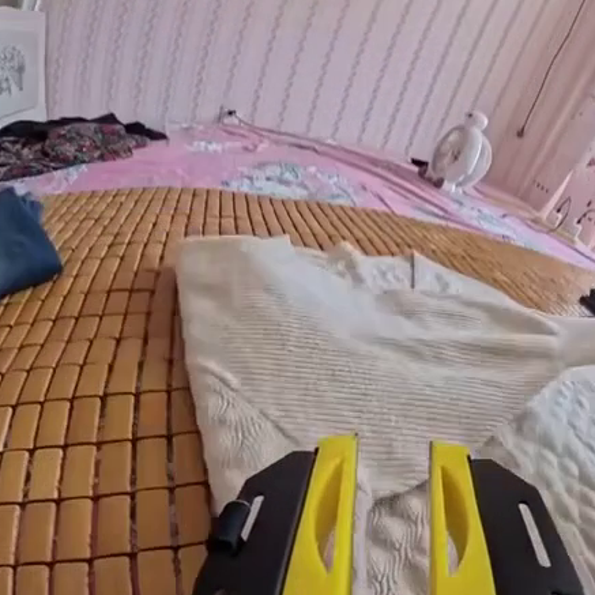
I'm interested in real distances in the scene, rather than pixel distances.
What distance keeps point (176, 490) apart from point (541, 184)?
7.689 feet

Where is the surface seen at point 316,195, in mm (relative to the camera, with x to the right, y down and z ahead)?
(34, -221, 849)

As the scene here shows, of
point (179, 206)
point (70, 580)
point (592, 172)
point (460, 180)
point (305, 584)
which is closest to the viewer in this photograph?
point (305, 584)

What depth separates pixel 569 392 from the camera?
34.1 cm

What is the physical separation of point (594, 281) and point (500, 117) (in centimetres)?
128.7

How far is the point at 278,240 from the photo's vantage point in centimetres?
50.7

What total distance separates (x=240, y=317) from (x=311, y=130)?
1645mm

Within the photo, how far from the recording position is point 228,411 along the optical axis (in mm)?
245

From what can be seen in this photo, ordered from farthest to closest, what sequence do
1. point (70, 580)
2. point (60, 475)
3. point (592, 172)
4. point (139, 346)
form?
1. point (592, 172)
2. point (139, 346)
3. point (60, 475)
4. point (70, 580)

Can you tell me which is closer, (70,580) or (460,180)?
(70,580)

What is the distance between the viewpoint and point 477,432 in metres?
0.25

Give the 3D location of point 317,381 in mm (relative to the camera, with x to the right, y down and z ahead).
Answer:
(14, 61, 279)

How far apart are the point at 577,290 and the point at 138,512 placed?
36.59 inches

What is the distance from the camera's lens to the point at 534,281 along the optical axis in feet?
2.27

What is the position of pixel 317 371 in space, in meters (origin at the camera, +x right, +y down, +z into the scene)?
(0.015, 0.054, 0.288)

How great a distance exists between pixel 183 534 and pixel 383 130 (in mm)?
1931

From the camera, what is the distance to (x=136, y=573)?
0.502ft

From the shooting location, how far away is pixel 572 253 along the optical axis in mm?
1106

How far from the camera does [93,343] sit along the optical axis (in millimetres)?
309

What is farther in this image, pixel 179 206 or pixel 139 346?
pixel 179 206

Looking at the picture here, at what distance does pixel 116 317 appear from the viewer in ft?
1.14

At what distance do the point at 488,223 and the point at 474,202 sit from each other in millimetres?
272

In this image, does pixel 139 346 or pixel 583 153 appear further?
pixel 583 153
